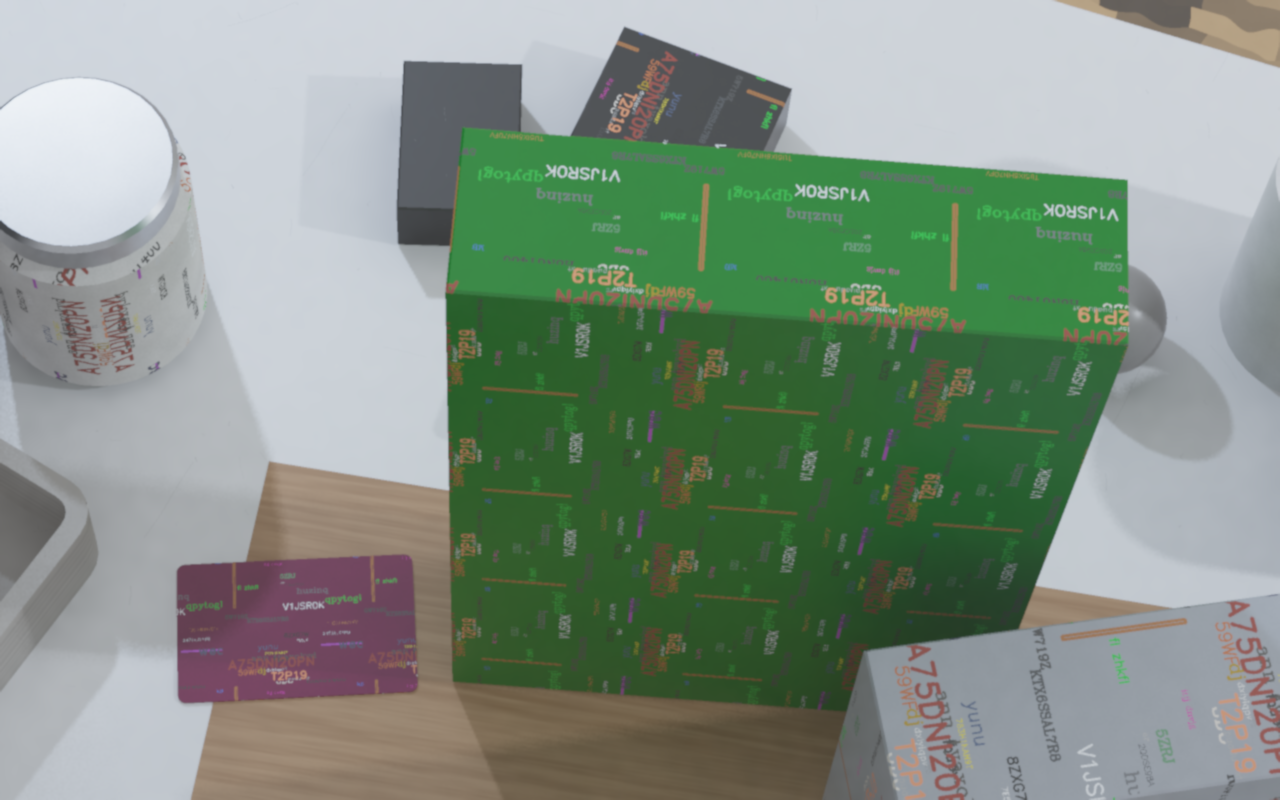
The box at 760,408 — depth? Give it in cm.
96.6 cm.

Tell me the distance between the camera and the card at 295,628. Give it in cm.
118.5 cm.

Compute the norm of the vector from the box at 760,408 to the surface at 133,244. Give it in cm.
28.3 cm.

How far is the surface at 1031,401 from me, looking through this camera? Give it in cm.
95.1 cm.

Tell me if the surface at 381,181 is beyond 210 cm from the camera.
No.

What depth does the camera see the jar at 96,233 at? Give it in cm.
113.6 cm.

